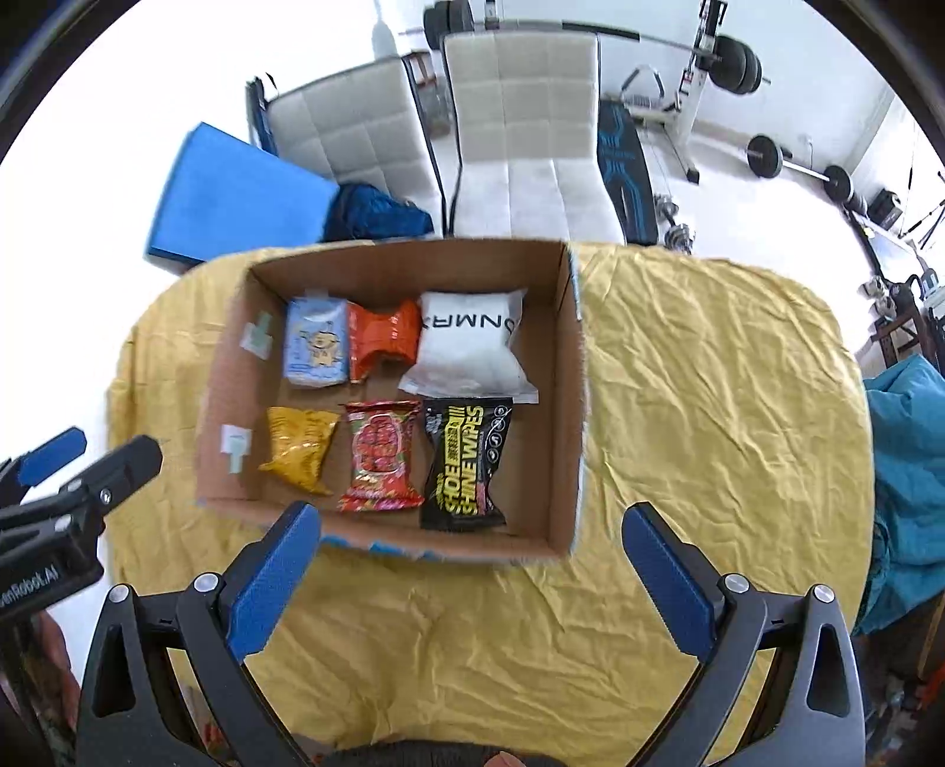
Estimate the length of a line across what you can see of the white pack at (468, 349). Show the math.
Physical size ≈ 9.5 cm
Opposite edges: (468, 295), (468, 397)
Size in the image = 397 - 295 = 102 px
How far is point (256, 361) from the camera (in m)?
0.359
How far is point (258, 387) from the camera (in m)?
0.365
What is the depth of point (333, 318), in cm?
36.6
